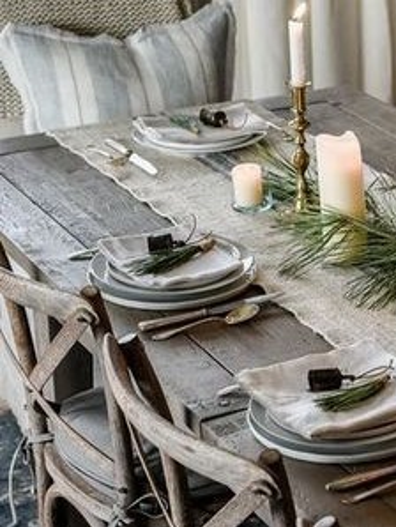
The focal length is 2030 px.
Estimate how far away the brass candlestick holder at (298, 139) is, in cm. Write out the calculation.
Endpoints: (298, 85), (305, 208)
Real size ≈ 21.6 cm
Apparent size = √((305 - 298)² + (208 - 85)²) = 123 px
Distance from the camera = focal length × real size / apparent size = 2030 × 21.6 / 123 = 356.5 cm
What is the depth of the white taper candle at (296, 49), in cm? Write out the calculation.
Endpoints: (297, 2), (296, 87)
Real size ≈ 14.7 cm
Apparent size = √((297 - 296)² + (87 - 2)²) = 85 px
Distance from the camera = focal length × real size / apparent size = 2030 × 14.7 / 85 = 351.1 cm
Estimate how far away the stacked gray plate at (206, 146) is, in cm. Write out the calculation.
Endpoints: (132, 138), (262, 139)
Real size ≈ 25.0 cm
Apparent size = √((262 - 132)² + (139 - 138)²) = 130 px
Distance from the camera = focal length × real size / apparent size = 2030 × 25.0 / 130 = 390.4 cm
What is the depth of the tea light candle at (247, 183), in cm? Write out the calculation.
Endpoints: (247, 162), (247, 209)
Real size ≈ 8.2 cm
Apparent size = 209 - 162 = 47 px
Distance from the camera = focal length × real size / apparent size = 2030 × 8.2 / 47 = 354.2 cm
